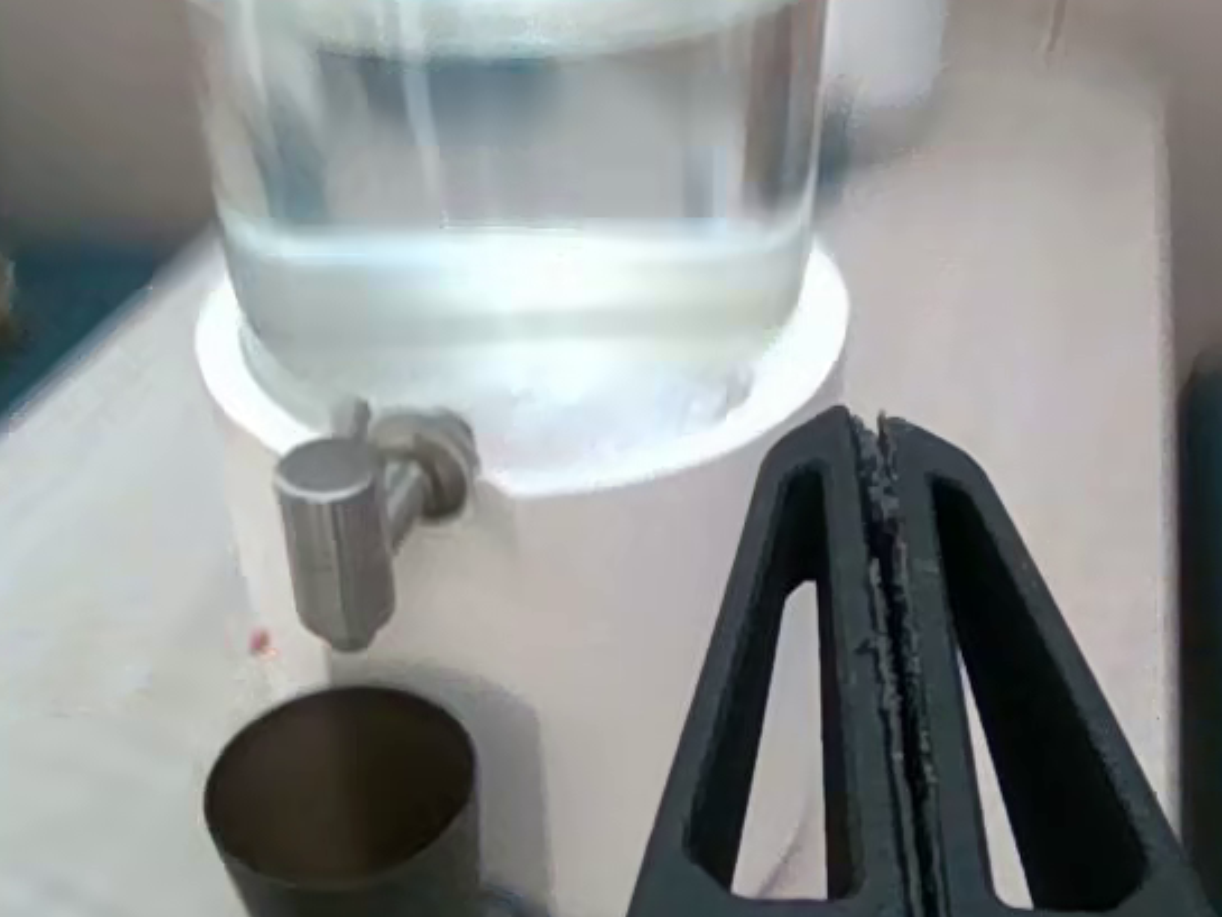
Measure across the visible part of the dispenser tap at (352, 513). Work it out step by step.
Real size ≈ 5.8 cm
Edge pixels: (296, 599), (419, 412)
Size in the image = √((419 − 296)² + (599 − 412)²) = 224 px
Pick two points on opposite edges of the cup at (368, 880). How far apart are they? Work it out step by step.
Real size ≈ 6.7 cm
Edge pixels: (234, 886), (479, 876)
Size in the image = √((479 − 234)² + (886 − 876)²) = 245 px
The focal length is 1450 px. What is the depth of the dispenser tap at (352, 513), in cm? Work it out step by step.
Depth = focal length × real size / size in the image = 1450 × 5.8 / 224 = 37.5 cm
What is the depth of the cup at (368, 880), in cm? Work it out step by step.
Depth = focal length × real size / size in the image = 1450 × 6.7 / 245 = 39.7 cm
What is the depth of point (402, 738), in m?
0.43
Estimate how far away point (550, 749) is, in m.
0.46
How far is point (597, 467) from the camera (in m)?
0.40
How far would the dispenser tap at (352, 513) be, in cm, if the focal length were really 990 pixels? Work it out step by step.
Depth = focal length × real size / size in the image = 990 × 5.8 / 224 = 25.6 cm
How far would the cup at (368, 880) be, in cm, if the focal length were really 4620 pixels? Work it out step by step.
Depth = focal length × real size / size in the image = 4620 × 6.7 / 245 = 126.3 cm
